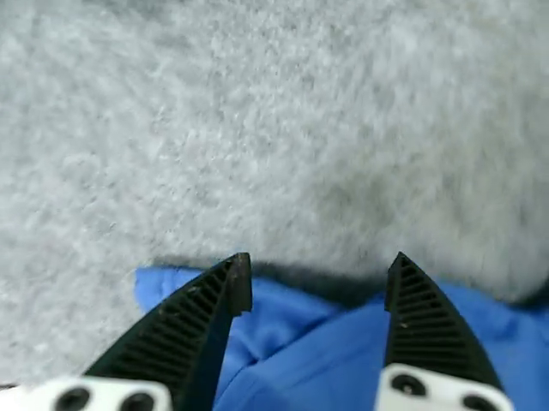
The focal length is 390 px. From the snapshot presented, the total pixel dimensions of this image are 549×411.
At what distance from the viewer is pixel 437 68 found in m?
0.132

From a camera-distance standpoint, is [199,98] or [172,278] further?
[172,278]

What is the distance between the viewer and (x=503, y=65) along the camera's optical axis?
130 mm

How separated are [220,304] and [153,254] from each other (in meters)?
0.075

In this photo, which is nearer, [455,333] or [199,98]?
[455,333]

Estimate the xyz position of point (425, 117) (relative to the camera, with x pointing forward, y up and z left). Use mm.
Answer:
(139, 29, -57)

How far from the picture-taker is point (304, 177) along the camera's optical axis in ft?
0.497

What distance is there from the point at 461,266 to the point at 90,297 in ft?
0.556

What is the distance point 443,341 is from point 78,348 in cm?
18.6

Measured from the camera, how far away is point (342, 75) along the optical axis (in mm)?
134

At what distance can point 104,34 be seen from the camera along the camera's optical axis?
130 millimetres

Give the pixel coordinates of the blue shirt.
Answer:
(343,359)

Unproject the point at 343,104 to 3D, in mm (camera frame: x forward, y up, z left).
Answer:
(138, 34, -27)

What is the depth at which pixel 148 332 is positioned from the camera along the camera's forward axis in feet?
0.301

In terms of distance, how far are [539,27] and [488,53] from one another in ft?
0.056

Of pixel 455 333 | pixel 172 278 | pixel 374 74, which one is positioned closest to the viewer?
pixel 455 333

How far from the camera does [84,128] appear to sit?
0.146 meters

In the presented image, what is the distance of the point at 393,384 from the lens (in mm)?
74
